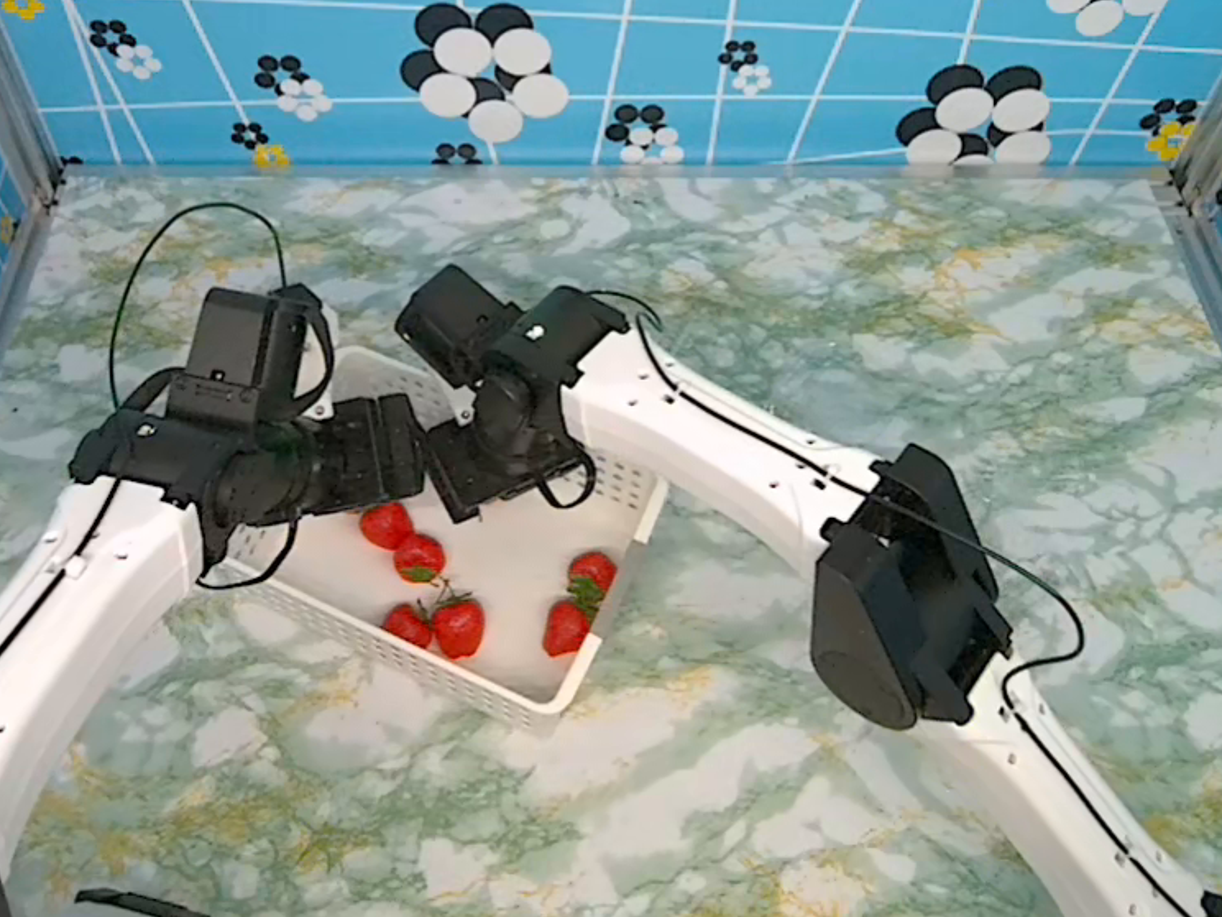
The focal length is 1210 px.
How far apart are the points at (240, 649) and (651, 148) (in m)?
0.637
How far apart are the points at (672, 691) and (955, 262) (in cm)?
51.2
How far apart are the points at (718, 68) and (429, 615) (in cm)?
59.0
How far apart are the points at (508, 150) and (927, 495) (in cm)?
72.5
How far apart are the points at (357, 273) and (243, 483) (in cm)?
55.7
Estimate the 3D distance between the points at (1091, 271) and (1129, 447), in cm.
19.5
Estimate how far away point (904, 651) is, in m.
0.598
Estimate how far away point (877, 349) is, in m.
1.097
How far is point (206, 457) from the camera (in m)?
0.591
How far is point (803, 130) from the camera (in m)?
1.239
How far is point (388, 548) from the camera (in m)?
0.946
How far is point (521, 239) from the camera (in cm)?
118.1
